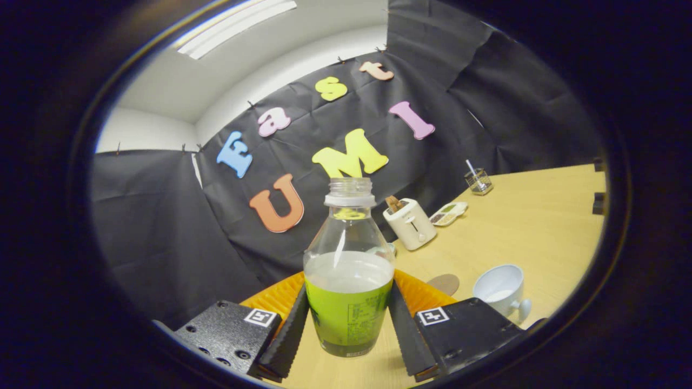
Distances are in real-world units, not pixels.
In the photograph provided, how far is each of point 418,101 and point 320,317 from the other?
1.228 m

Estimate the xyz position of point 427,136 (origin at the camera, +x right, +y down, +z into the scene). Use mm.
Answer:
(441, -409, 878)

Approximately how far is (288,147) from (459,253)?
990 mm

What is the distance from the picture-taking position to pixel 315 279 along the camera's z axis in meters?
0.095

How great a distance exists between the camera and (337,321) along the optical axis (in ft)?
0.293

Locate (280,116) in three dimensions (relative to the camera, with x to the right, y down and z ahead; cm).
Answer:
(-45.8, -60.9, 94.5)

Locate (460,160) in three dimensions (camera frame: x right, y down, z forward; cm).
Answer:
(64.1, -25.2, 85.3)

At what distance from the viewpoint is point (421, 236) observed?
1.798 feet

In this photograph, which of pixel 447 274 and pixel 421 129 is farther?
pixel 421 129

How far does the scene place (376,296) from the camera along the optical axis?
9.2 centimetres

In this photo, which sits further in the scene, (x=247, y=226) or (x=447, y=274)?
(x=247, y=226)

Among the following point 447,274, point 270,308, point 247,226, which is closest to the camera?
point 270,308

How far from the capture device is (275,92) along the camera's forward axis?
3.157 feet

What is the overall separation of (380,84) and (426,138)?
539 mm

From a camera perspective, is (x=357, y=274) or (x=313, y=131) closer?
(x=357, y=274)

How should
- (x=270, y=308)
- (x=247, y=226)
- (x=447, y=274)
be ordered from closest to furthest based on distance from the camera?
(x=270, y=308) → (x=447, y=274) → (x=247, y=226)

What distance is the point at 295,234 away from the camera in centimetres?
87.6

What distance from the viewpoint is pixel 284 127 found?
3.068 feet

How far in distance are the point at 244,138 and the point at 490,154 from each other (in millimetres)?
1643

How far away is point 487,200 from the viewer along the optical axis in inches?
21.03

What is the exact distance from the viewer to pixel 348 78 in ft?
3.094

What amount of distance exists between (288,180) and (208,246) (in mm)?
636

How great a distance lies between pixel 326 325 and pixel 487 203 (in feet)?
2.284
